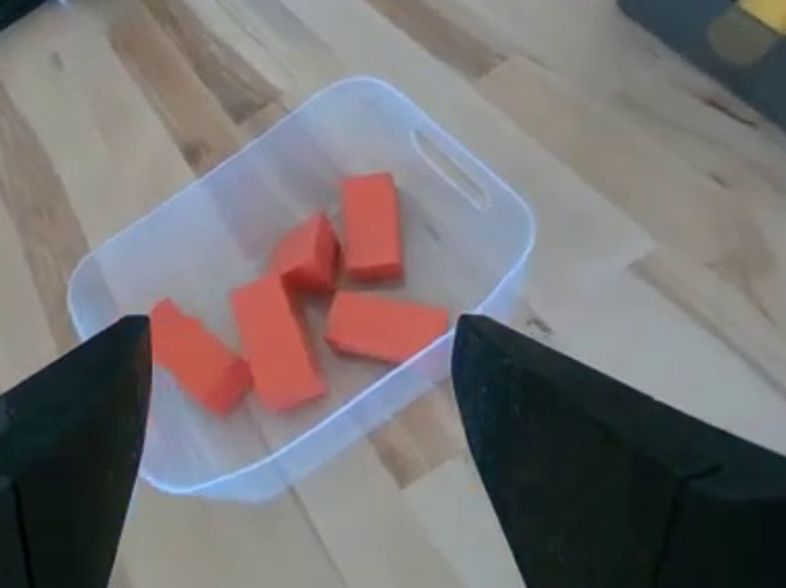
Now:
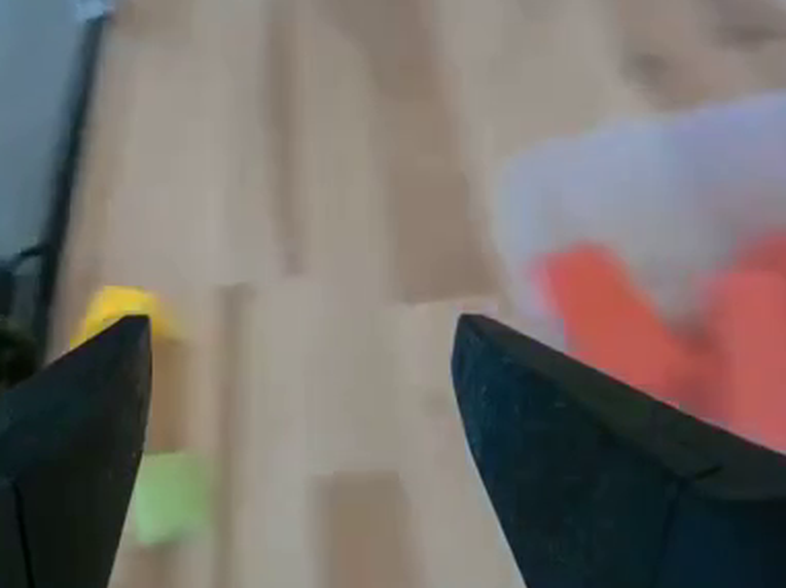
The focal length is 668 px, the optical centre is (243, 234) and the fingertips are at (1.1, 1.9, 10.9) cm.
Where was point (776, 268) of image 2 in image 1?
[265, 278]
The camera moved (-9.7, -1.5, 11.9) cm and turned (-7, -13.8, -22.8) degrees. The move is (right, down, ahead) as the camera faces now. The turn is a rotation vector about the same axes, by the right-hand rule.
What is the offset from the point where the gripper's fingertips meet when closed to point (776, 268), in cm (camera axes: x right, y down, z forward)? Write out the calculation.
In image 1: (265, 278)
Lens distortion: small
Corrected for the turn = (265, 278) rotated by (7, 13.8, 22.8) degrees = (423, 236)
Shift in x = 423 - 776 = -353 px
Pixels from centre = 423 - 243 = 180 px
Depth = (focal length * move right - pixels from centre * move ahead) / shift = (668 * (-9.7) - 180 * 11.9) / (-353) = (-6479.6 - 2142) / (-353) = -8621.6 / (-353) = 24.4 cm
Right of the camera ~ 19.7 cm
Down from the camera ~ 1.3 cm
Offset = (right, down, depth) - fingertips = (19.7, 1.3, 24.4) - (1.1, 1.9, 10.9) = (18.6, -0.6, 13.5) cm
Is that point where the fingertips would close? no
